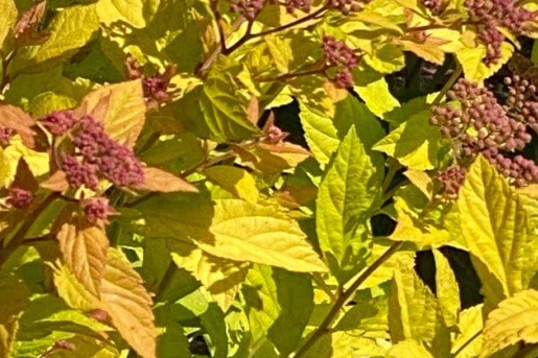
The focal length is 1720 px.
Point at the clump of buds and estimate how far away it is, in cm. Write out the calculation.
Position in the image: (95, 156)
Edge pixels: (40, 120), (139, 185)
Size in pixels = √((139 - 40)² + (185 - 120)²) = 118 px
True size ≈ 2.6 cm
Depth = focal length · true size / size in pixels = 1720 · 2.6 / 118 = 37.9 cm
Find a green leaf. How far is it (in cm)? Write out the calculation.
Position in the image: (347, 208)
Edge pixels: (342, 282), (353, 127)
Size in pixels = √((353 - 342)² + (282 - 127)²) = 155 px
True size ≈ 4.4 cm
Depth = focal length · true size / size in pixels = 1720 · 4.4 / 155 = 48.8 cm
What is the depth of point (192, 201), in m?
0.447
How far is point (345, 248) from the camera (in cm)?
49.2
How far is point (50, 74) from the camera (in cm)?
48.7
